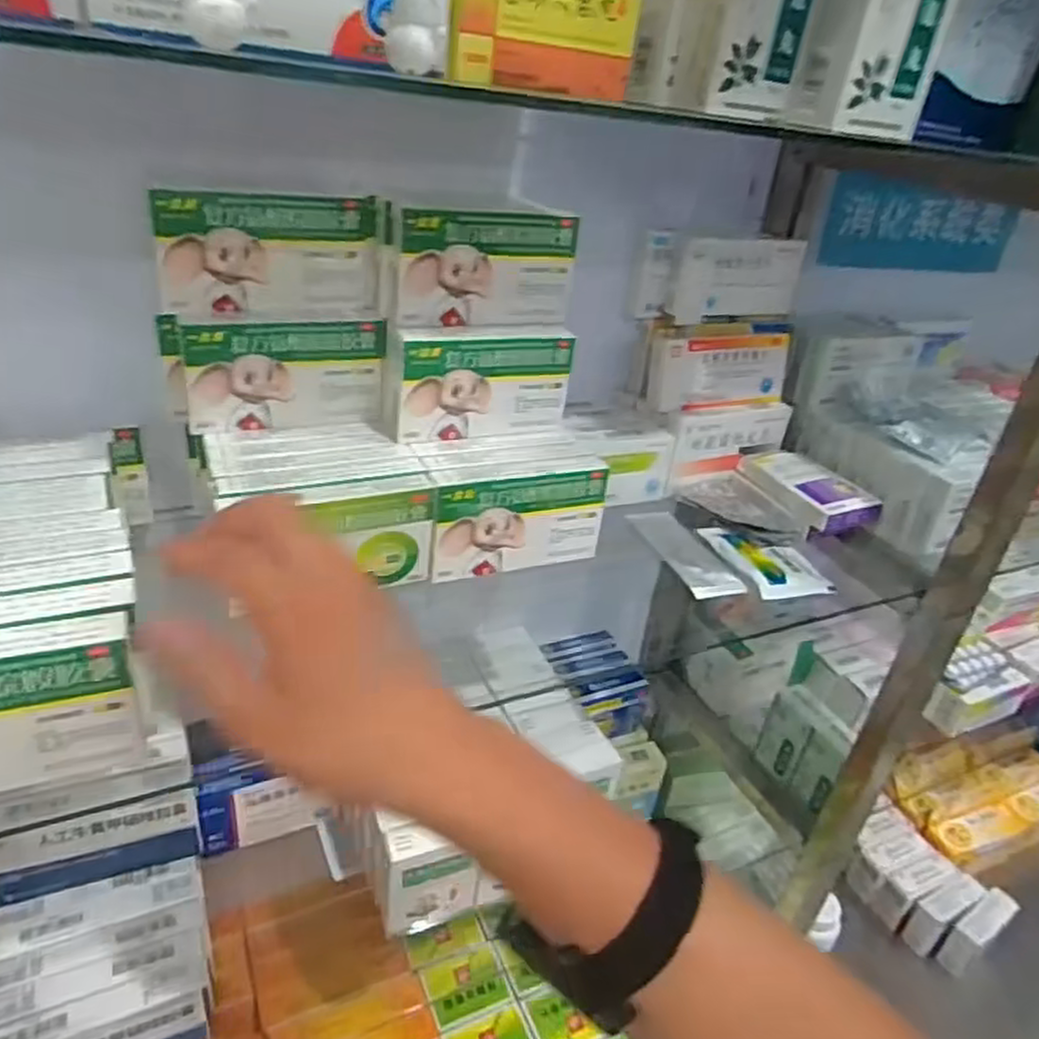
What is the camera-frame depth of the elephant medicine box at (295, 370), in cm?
51.9
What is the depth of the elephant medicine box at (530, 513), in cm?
53.3
